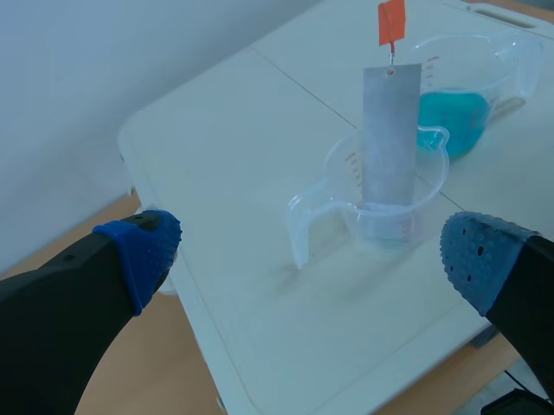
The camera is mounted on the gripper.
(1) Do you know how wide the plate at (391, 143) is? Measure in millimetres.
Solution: 44 millimetres
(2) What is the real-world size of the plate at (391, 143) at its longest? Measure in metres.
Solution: Roughly 0.122 metres.
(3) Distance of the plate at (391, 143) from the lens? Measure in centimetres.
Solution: 28.5 centimetres or so.
